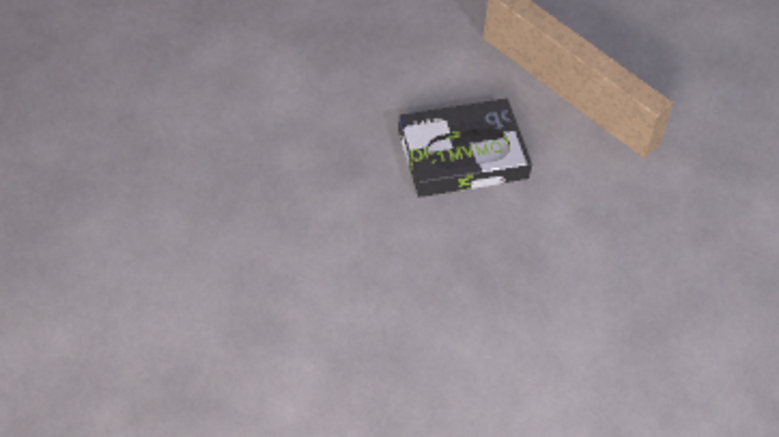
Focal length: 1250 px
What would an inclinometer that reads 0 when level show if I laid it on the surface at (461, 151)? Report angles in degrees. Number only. 0
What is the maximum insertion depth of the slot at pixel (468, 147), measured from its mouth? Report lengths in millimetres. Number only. 5
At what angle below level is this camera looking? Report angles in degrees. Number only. 55
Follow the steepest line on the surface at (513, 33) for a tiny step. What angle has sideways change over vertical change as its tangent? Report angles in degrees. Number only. 0
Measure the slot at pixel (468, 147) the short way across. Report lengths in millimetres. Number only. 25
